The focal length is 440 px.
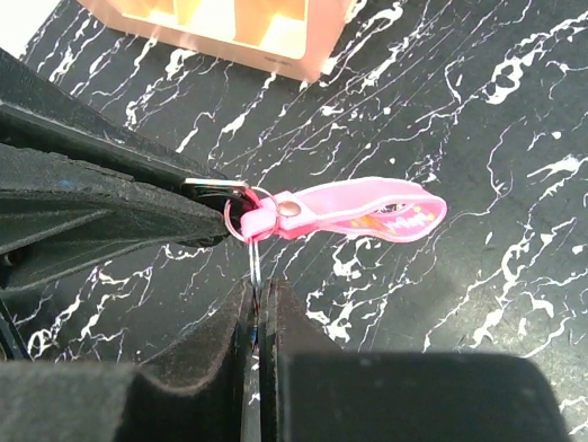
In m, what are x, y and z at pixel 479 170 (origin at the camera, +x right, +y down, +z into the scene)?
(0.149, -0.040, 0.361)

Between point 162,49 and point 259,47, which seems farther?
point 162,49

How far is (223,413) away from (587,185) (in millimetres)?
352

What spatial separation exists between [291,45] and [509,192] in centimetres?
25.5

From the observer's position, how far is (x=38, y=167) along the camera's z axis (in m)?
0.113

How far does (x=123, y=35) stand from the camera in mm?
561

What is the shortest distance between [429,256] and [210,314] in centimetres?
20.5

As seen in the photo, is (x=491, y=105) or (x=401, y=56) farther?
(x=401, y=56)

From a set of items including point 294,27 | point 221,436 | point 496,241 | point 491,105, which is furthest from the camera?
point 294,27

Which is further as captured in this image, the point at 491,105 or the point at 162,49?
the point at 162,49

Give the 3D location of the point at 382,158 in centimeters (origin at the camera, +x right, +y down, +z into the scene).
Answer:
(7.8, -5.5, 39.3)

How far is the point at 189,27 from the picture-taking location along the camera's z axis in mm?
475

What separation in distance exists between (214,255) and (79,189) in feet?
1.037

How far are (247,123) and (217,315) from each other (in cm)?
37.3

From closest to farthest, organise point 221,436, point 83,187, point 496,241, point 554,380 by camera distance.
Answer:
point 554,380 → point 221,436 → point 83,187 → point 496,241

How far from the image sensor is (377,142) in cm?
39.9

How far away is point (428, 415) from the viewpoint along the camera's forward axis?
0.031 meters

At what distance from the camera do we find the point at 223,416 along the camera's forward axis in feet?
0.215

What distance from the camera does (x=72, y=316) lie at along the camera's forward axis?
1.554ft

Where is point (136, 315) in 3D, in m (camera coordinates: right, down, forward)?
(-0.160, 0.096, 0.443)

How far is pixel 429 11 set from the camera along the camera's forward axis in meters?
0.414

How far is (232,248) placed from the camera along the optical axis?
0.423 m

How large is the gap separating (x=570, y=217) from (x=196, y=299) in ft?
1.057
